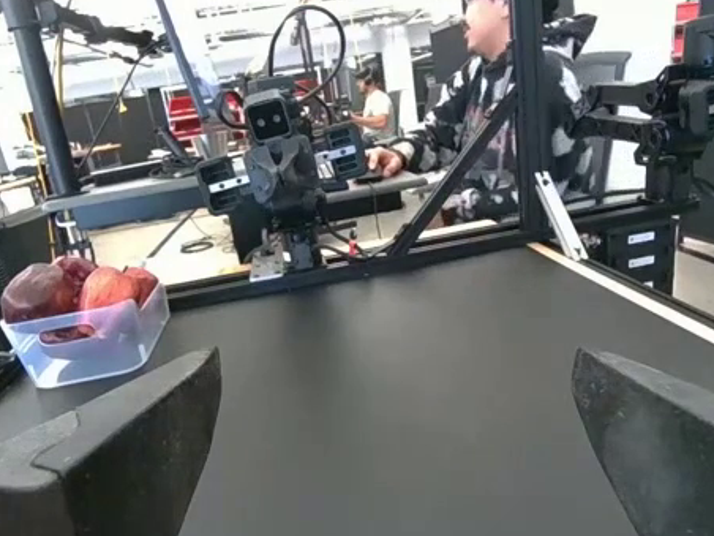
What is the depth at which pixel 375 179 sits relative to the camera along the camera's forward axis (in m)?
1.17

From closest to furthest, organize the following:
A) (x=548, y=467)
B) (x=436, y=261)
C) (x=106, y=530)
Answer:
(x=106, y=530)
(x=548, y=467)
(x=436, y=261)

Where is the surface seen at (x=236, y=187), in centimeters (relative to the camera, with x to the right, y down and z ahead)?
(-13.9, -9.2, 58.8)

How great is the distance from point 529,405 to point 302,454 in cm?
18.4

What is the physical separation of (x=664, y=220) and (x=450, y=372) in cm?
56.0

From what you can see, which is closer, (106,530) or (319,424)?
(106,530)

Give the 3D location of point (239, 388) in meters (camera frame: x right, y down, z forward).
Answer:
(-0.115, 0.117, 0.495)

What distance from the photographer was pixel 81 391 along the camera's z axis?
53.2 centimetres

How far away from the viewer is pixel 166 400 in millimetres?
80

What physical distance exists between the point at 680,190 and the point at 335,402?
27.44 inches

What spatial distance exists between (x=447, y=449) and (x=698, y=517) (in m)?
0.31

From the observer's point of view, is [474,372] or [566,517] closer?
[566,517]

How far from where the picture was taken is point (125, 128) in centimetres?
535.0

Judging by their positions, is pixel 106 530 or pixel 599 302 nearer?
pixel 106 530

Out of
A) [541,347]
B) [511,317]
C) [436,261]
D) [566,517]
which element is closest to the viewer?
[566,517]

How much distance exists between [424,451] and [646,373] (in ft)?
1.01

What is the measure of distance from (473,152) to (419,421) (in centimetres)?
46.4

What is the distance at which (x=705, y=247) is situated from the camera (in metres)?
2.97

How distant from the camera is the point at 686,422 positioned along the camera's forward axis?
7.4 centimetres

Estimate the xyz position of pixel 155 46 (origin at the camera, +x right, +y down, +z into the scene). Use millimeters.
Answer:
(-495, -543, 1257)

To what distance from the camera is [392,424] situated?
0.41 metres

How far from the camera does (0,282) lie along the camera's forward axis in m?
1.40

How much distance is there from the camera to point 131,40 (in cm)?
120.4
